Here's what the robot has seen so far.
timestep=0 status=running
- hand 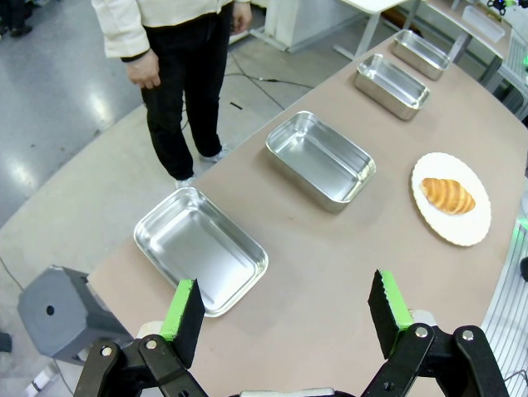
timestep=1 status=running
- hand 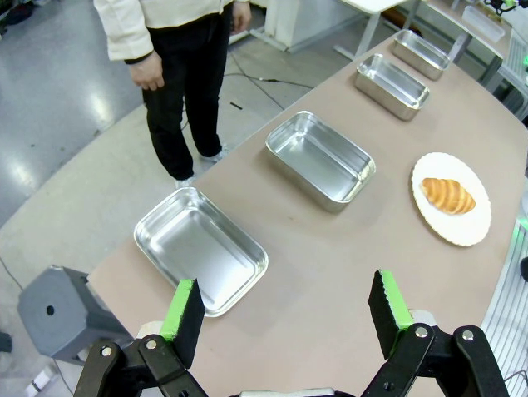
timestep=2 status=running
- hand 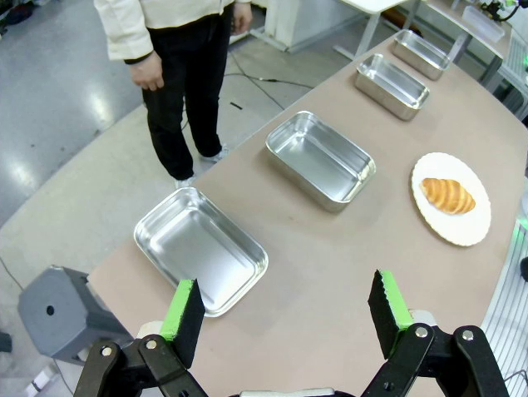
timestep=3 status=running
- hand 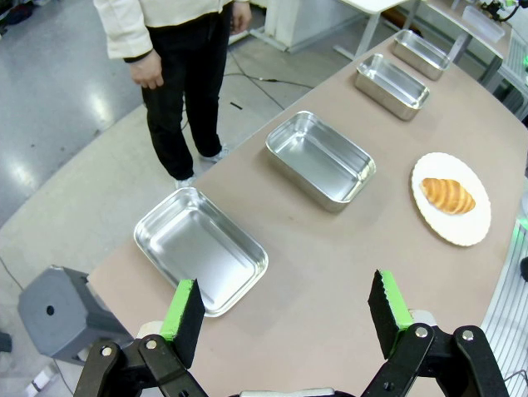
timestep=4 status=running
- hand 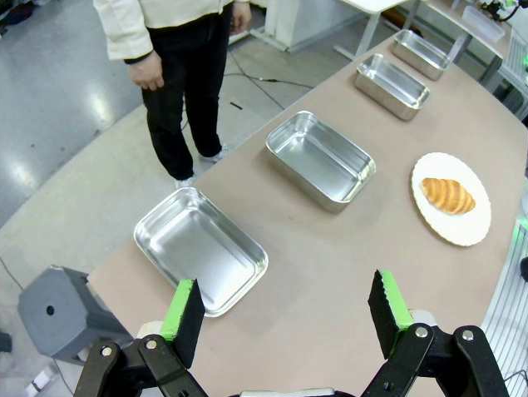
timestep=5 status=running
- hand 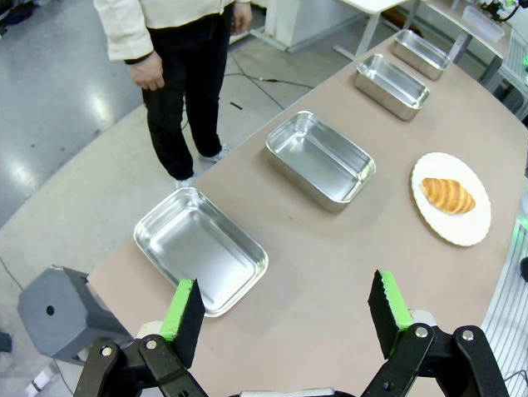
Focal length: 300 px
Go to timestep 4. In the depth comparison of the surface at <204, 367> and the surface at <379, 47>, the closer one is the surface at <204, 367>.
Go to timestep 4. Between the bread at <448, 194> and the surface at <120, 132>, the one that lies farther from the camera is the surface at <120, 132>.
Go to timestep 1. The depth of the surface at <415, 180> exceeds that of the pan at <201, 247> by 9 cm.
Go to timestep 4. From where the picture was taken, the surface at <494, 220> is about 57 cm away.
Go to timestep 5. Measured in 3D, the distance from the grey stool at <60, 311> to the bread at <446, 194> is 87 cm.
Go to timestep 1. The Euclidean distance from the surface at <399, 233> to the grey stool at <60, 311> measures 73 cm.
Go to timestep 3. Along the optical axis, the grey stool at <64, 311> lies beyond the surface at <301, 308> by 9 cm.
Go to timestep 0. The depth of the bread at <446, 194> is 53 cm.
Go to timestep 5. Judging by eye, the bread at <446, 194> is 53 cm from the camera.
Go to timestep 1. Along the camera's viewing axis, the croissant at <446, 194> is 53 cm out.
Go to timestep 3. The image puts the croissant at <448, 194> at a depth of 53 cm.
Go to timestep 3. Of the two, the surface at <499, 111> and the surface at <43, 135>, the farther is the surface at <43, 135>.
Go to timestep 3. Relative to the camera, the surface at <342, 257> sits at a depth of 49 cm.
